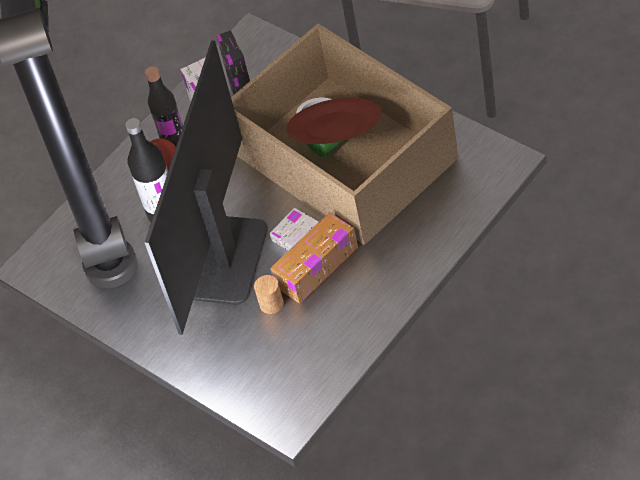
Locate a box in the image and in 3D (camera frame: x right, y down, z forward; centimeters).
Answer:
(314, 257), at (-1.1, 3.6, 380.7)

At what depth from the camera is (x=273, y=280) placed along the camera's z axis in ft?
12.430

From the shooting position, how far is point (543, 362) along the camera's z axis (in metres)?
4.689

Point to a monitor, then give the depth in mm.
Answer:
(194,211), 3710 mm

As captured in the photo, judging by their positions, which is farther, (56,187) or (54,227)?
(56,187)

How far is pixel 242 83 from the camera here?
4085mm

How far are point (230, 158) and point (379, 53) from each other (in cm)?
157.0

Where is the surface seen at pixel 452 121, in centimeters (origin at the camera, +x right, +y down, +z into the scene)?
(28.1, -25.2, 389.5)

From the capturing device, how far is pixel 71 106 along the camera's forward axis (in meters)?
5.450

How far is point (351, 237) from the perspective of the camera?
3850 mm

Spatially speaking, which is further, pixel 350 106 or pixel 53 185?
pixel 53 185

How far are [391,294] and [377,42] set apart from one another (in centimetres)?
176.0

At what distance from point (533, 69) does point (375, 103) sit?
1424mm

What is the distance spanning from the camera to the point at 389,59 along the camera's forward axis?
5.379 meters

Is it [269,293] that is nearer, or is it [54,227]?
[269,293]

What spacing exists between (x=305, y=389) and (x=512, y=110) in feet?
5.694

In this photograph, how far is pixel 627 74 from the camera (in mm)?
5215

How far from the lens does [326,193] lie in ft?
12.653

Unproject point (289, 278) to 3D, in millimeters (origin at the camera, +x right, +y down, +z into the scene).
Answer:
(-63, 79, 3784)
